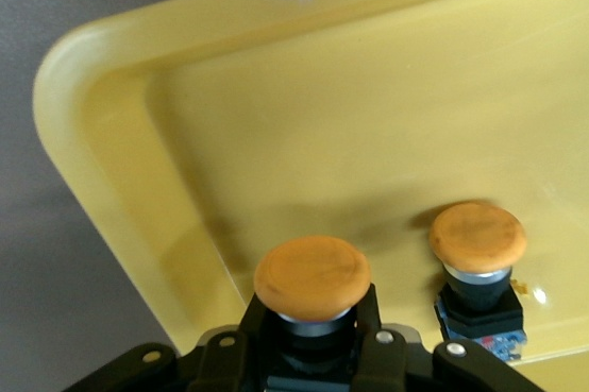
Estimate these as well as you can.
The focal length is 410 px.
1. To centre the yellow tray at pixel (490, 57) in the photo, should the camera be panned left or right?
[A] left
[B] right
B
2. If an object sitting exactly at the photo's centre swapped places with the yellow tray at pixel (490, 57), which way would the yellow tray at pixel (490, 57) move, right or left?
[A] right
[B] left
B
